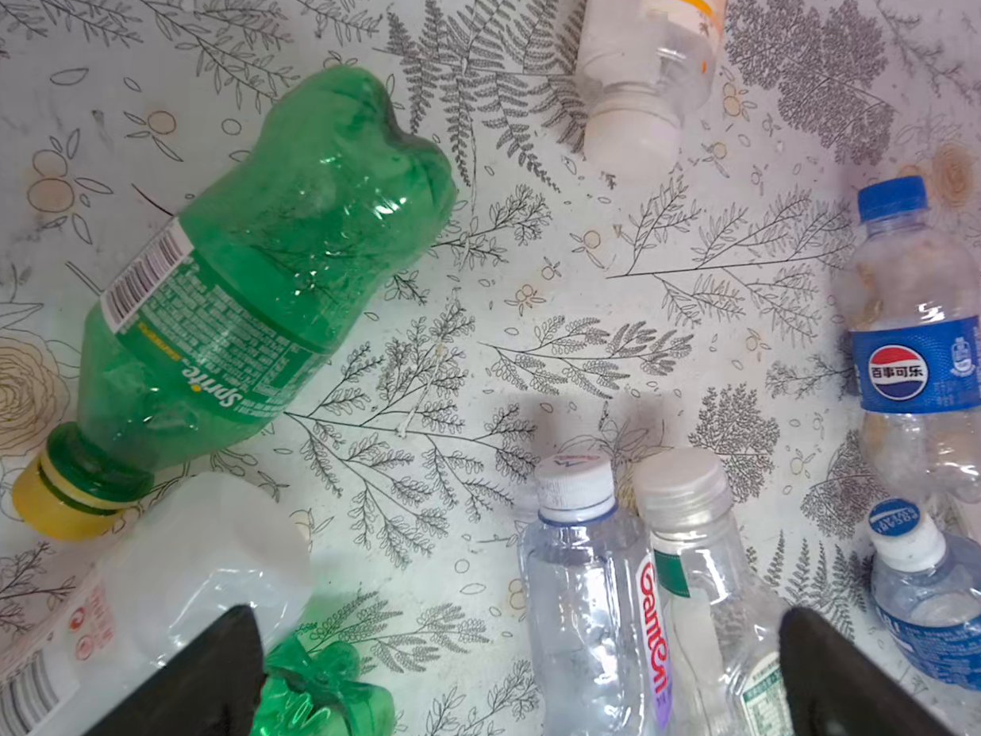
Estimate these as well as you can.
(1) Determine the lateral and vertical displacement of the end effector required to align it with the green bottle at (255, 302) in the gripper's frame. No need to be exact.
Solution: In the gripper's own frame, pointing the fingers straight at the green bottle at (255, 302) calls for a shift of 7 centimeters to the left and 3 centimeters up.
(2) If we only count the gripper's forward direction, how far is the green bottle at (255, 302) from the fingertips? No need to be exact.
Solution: Estimated 8 centimeters.
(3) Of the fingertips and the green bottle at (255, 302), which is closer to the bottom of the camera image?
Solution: The fingertips are nearer the bottom of the camera image than the green bottle at (255, 302).
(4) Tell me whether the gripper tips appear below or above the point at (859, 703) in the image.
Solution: The gripper tips appear above the point at (859, 703) in the image.
